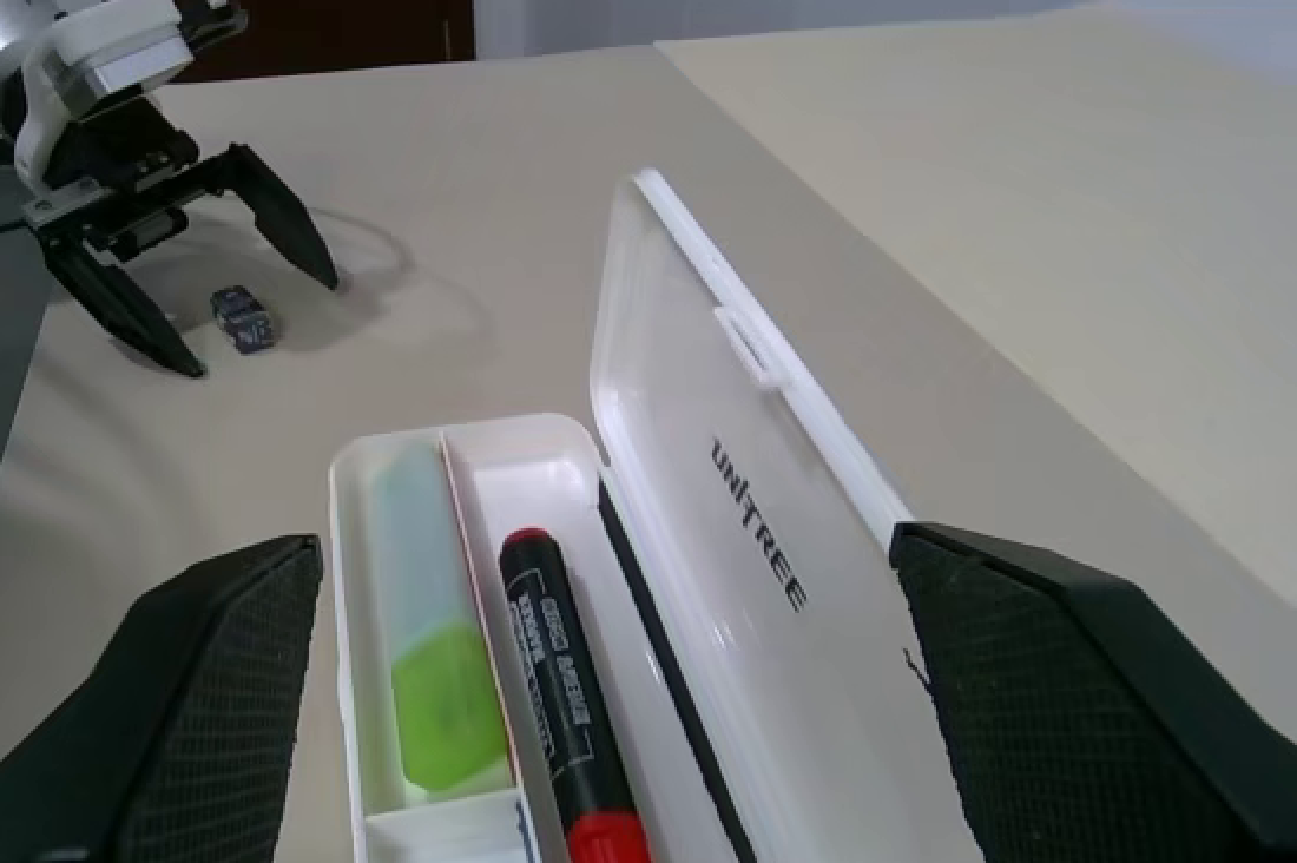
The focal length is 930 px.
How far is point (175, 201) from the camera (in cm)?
37.5
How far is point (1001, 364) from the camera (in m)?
0.36
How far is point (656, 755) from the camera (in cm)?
22.5
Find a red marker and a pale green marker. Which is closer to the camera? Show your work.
Red marker: at (602, 828), depth ≈ 19.7 cm
Pale green marker: at (451, 729), depth ≈ 22.2 cm
Comparison: 19.7 < 22.2
Answer: red marker
